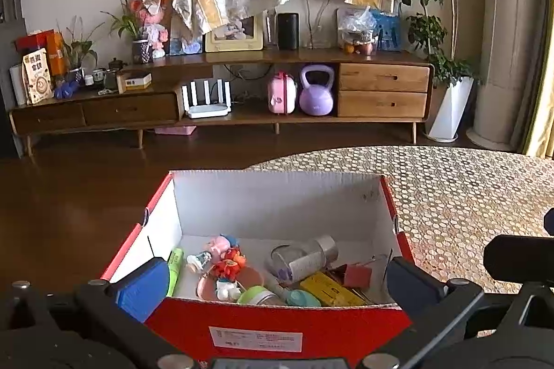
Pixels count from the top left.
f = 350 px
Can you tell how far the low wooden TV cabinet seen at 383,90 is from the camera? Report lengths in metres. 1.740 m
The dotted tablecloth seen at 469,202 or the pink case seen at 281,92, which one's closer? The dotted tablecloth
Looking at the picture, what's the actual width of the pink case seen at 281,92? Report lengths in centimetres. 15.0 cm
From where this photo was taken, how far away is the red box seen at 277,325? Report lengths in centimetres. 26.7 cm
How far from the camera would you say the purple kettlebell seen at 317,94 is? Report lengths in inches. 69.5 in
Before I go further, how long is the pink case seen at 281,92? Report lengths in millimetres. 228 mm
